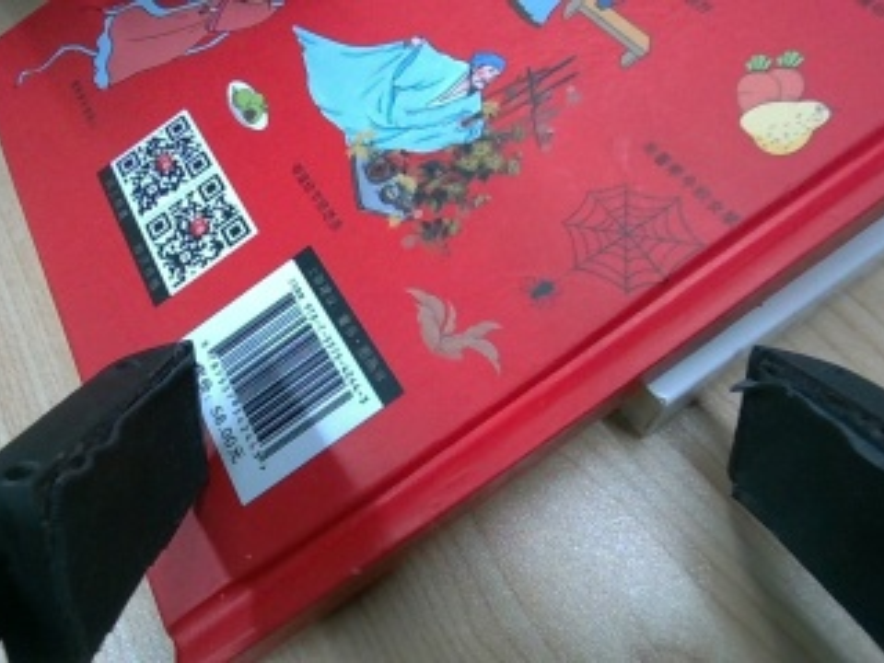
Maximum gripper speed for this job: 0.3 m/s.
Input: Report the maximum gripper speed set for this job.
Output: 0.3 m/s
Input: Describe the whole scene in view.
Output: A red hardcover book with colourful illustrations, QR codes and a barcode label lies on a light wood-grain surface. A pale grey or white object sticks out from beneath it on the right. Two black gripper fingers reach in from the left and right edges of the photo.
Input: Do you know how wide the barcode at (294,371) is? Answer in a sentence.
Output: The width of the barcode at (294,371) is 1.5 cm.
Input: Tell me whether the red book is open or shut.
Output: The red book is shut.
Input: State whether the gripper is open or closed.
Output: The gripper is open.
